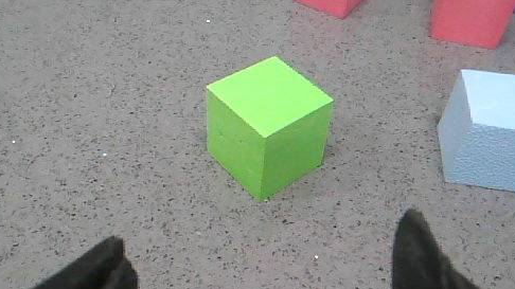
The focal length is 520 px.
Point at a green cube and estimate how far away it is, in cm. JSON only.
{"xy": [269, 115], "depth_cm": 32.0}
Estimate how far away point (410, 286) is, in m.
0.10
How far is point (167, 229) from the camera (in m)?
0.33
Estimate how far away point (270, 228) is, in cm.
33.8
